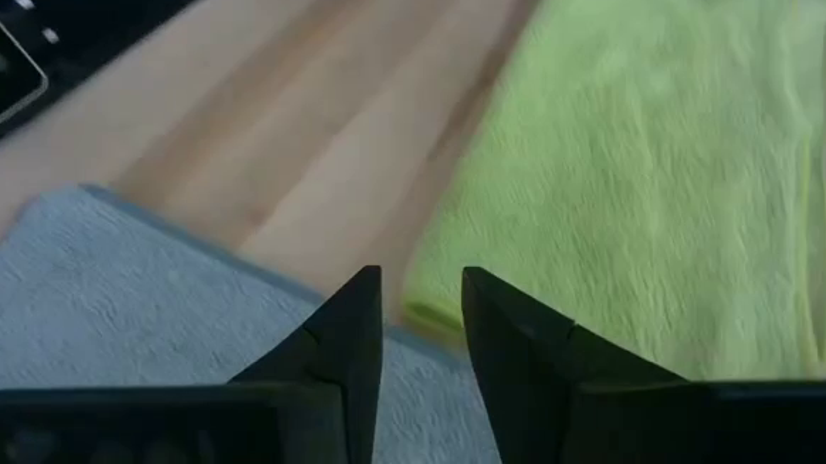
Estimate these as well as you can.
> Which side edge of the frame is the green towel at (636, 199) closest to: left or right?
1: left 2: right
2
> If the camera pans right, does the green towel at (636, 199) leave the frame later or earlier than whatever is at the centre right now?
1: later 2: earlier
1
